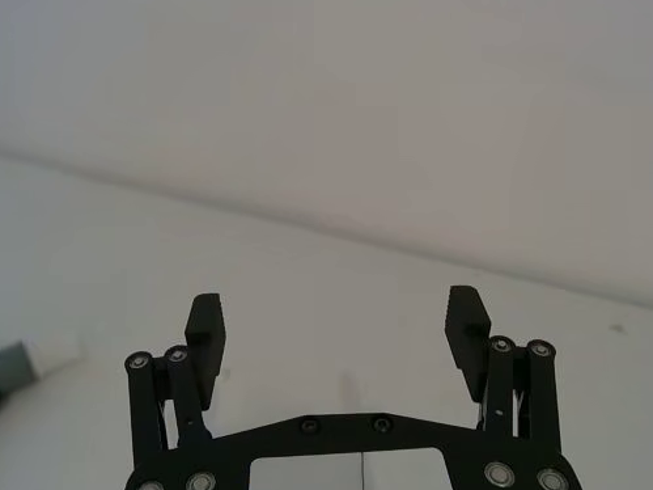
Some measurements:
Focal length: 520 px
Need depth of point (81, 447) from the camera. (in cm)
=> 25.8 cm.
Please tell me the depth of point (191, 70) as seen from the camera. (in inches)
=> 15.3 in.
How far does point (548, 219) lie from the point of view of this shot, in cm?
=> 37.8 cm.
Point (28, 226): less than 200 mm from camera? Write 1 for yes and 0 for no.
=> 0
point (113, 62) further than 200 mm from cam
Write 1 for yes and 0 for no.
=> 1
